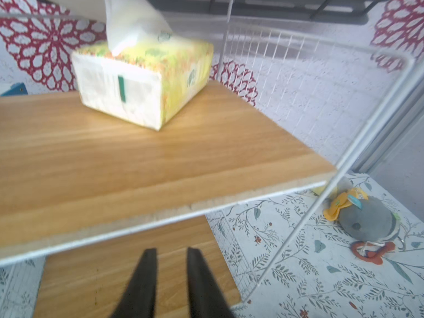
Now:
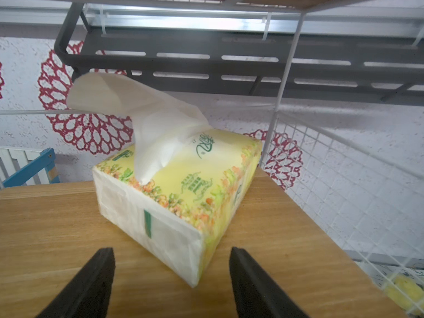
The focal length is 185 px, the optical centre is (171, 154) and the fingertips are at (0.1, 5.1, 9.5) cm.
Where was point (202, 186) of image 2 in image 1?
[161, 54]
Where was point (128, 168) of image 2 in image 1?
[102, 49]
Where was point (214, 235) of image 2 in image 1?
[170, 85]
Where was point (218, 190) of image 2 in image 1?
[172, 57]
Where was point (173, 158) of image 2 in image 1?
[138, 42]
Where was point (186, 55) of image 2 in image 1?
out of view
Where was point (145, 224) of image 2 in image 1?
[120, 91]
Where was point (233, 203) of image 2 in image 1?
[188, 83]
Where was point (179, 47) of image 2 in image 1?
out of view
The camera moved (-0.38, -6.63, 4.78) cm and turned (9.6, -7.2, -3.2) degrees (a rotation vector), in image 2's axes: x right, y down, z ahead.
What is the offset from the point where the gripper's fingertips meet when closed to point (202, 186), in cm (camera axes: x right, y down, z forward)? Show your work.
Match in image 1: (161, 54)
Lens distortion: small, but non-square pixels can throw off triangulation
Depth ~ 11.7 cm
Right of the camera ~ 2.0 cm
Down from the camera ~ 1.8 cm
Offset = (right, down, depth) - fingertips = (2.0, 1.8, 11.7) - (0.1, 5.1, 9.5) = (1.9, -3.3, 2.2) cm
Would closing now pinch that exact spot? no
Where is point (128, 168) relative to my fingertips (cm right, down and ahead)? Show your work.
Match in image 1: (102, 49)
Lens distortion: small, but non-square pixels can throw off triangulation
Depth ~ 13.5 cm
Right of the camera = (x - centre x) * depth / focal length = (128 - 171) * 13.5 / 185 = -3.1 cm
Down from the camera = (y - centre y) * depth / focal length = (168 - 154) * 13.5 / 185 = 1.0 cm
Offset = (right, down, depth) - fingertips = (-3.1, 1.0, 13.5) - (0.1, 5.1, 9.5) = (-3.2, -4.1, 4.0) cm
Would closing now pinch that exact spot? no
